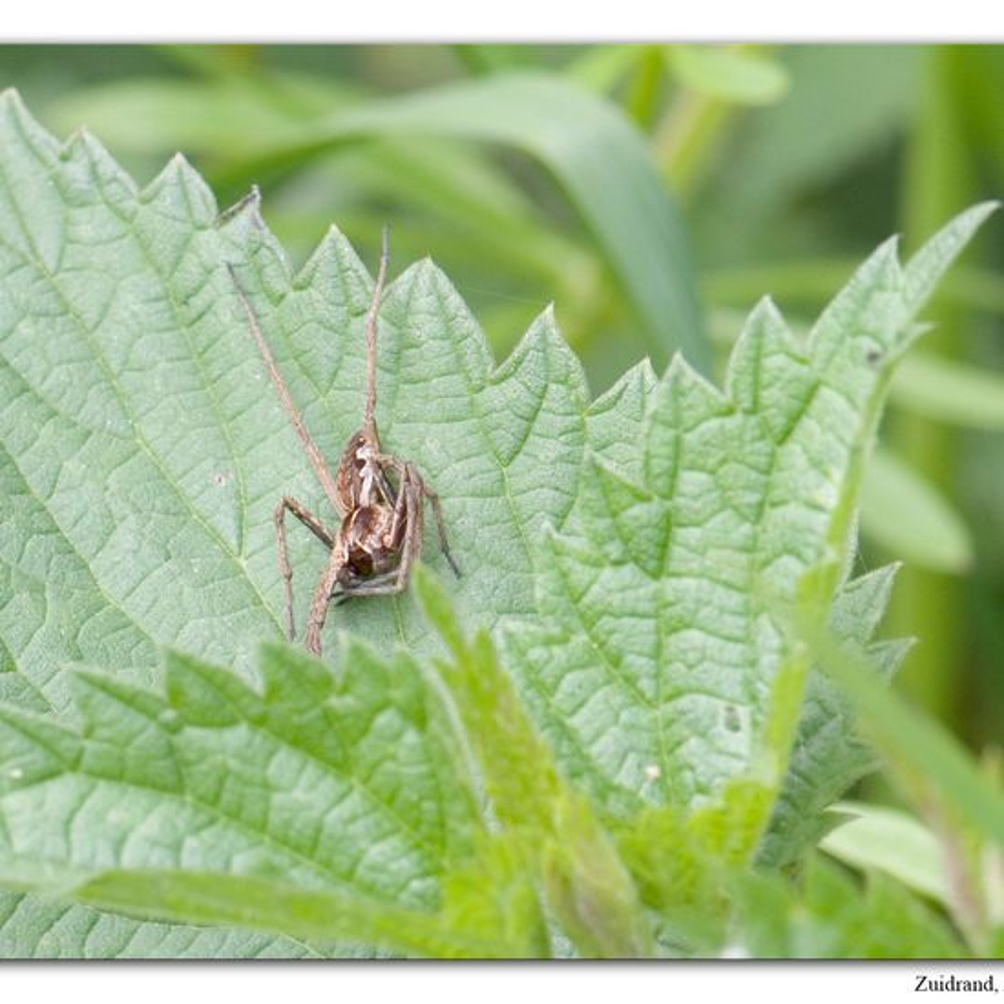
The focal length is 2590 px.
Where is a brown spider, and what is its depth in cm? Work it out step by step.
Position in the image: (353, 497)
Endpoints: (320, 650), (386, 230)
Size in pixels = √((386 − 320)² + (650 − 230)²) = 425 px
Actual size ≈ 3.6 cm
Distance = focal length × actual size ÷ size in pixels = 2590 × 3.6 ÷ 425 = 21.9 cm
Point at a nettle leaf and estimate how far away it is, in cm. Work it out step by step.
Position in the image: (720, 557)
Endpoints: (605, 804), (977, 207)
Size in pixels = √((977 − 605)² + (804 − 207)²) = 703 px
Actual size ≈ 5.3 cm
Distance = focal length × actual size ÷ size in pixels = 2590 × 5.3 ÷ 703 = 19.5 cm
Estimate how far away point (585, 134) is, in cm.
32.5
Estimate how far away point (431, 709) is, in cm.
18.3
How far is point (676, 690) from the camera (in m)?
0.195
